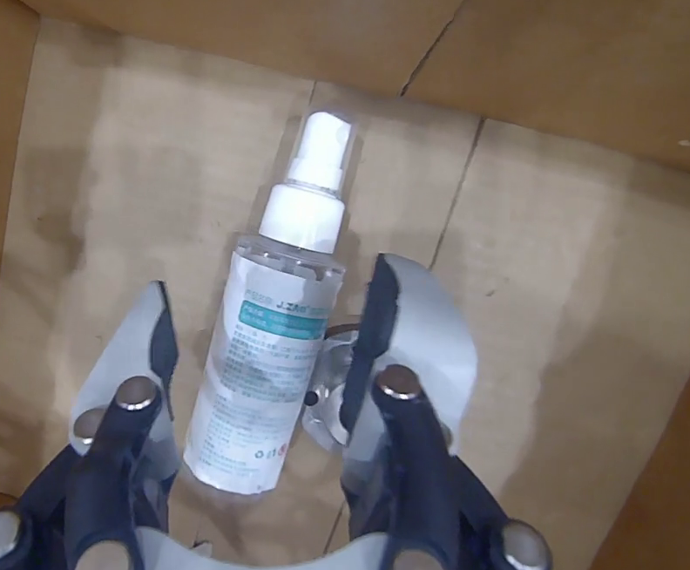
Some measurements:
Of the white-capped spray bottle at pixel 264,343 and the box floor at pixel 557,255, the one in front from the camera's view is the white-capped spray bottle.
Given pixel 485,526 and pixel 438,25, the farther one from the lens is pixel 438,25.
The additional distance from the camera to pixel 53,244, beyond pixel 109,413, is 83mm.
